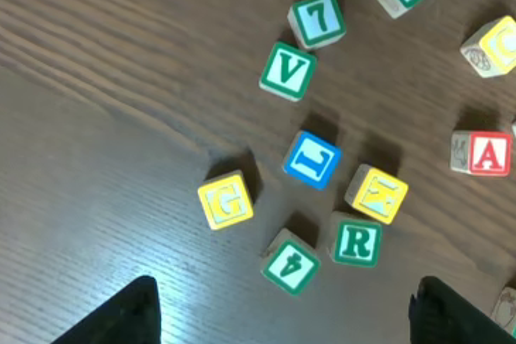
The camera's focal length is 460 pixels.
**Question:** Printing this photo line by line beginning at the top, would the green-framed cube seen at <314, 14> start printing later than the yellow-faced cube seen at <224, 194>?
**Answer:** No.

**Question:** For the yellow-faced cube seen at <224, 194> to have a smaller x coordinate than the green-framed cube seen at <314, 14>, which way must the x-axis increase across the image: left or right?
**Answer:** Right.

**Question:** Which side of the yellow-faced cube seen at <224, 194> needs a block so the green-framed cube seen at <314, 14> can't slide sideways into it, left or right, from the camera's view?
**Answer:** Right.

